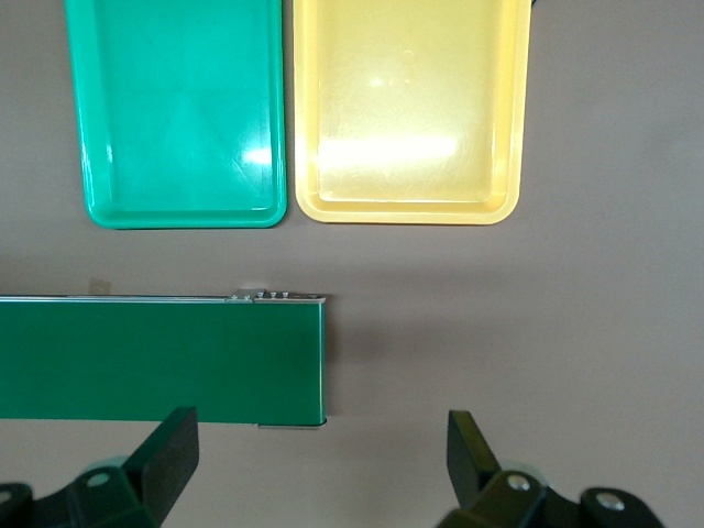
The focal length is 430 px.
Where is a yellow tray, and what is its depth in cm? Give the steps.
Location: (410, 109)
Opposite edges: (294, 112), (524, 112)
Size in the image = 524 − 294 = 230 px
Actual size ≈ 26.7 cm
Distance = focal length × actual size / size in the image = 430 × 26.7 / 230 = 49.9 cm
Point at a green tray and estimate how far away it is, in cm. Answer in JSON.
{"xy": [176, 109], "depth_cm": 52.5}
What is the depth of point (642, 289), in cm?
53.6
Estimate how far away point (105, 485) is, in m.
0.103
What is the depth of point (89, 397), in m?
0.511
